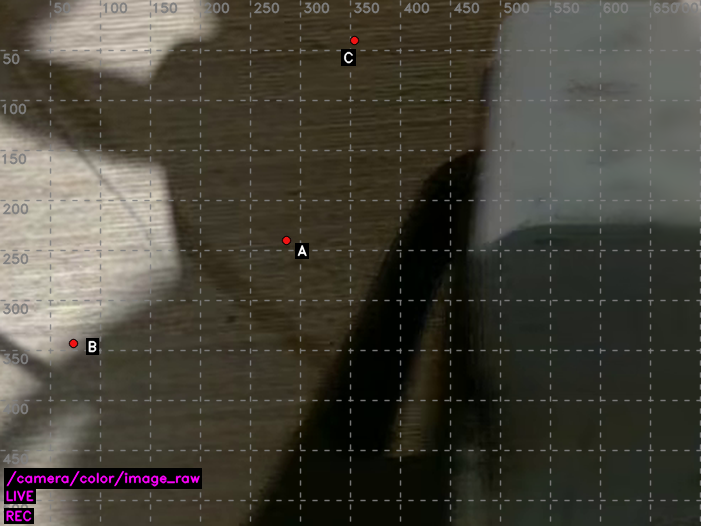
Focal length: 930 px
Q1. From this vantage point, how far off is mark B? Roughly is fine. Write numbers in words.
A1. Sixteen centimetres

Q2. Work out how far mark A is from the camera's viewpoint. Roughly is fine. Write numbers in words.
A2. Fifteen centimetres

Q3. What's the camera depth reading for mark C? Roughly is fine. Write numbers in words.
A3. Fourteen centimetres

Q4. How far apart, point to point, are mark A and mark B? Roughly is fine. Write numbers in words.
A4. Four centimetres

